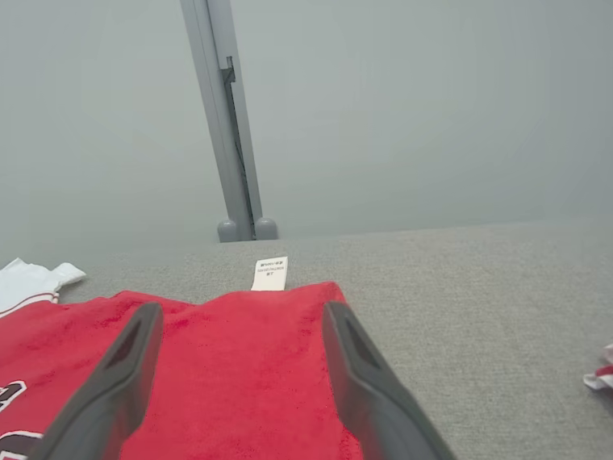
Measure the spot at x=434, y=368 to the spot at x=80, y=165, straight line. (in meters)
around 0.680 meters

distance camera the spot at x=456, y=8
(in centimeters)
around 56.9 centimeters

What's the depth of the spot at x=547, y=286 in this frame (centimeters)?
around 30.2 centimeters

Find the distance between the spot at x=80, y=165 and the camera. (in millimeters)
around 675 millimeters

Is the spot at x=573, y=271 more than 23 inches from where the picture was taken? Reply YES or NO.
NO

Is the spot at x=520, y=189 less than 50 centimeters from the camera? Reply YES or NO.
NO

